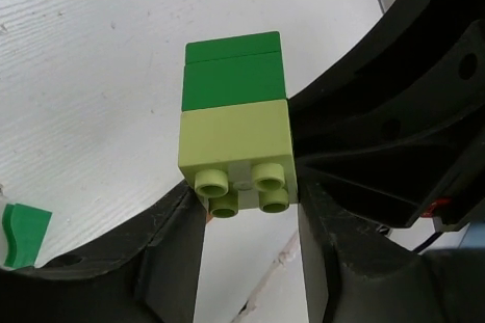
estimated width of the yellow-green lego at (236, 149) (meters) = 0.031
depth reading for the yellow-green lego at (236, 149) (meters) = 0.112
